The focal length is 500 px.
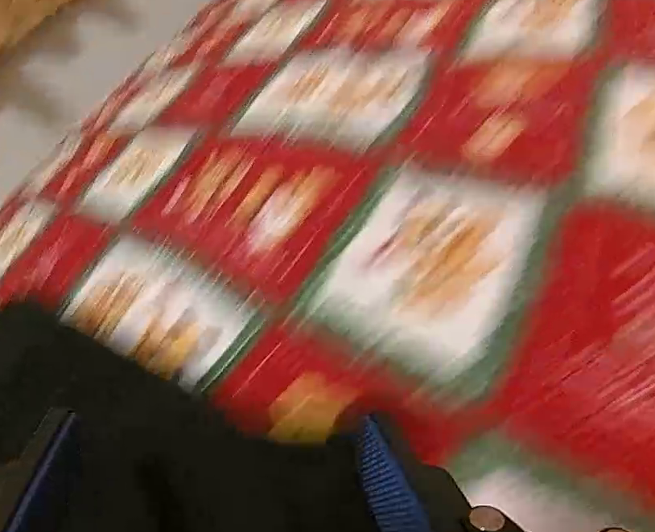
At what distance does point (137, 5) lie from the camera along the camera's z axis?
1.290 meters

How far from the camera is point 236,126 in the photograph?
0.327m

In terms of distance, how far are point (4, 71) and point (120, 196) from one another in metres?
1.127

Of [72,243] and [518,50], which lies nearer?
[518,50]

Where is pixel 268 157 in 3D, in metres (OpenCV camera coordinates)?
(-0.033, -0.064, 0.285)

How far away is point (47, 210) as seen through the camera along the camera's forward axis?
383mm

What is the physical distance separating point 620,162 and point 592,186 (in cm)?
2.0

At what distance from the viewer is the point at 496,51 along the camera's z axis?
0.862 ft

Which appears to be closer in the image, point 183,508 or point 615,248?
point 183,508

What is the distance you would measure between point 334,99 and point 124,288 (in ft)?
0.564

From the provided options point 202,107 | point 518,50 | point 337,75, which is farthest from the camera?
point 202,107

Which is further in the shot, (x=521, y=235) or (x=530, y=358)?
(x=521, y=235)

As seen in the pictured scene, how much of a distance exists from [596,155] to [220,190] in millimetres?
205

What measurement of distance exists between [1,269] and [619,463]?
43.3 centimetres

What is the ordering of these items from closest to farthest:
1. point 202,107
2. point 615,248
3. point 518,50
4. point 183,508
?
point 183,508 → point 615,248 → point 518,50 → point 202,107

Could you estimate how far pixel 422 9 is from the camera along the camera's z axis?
1.106ft

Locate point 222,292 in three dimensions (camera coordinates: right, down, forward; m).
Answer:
(-0.048, 0.012, 0.225)

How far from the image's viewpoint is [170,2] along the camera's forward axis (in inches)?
53.76

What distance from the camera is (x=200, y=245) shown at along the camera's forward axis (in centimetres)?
25.5

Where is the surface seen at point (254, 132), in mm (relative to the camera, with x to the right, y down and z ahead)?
(-45, -88, 314)

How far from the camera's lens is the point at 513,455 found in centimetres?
13.1

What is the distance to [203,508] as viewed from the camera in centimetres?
13.4

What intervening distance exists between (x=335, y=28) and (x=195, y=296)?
0.265 metres
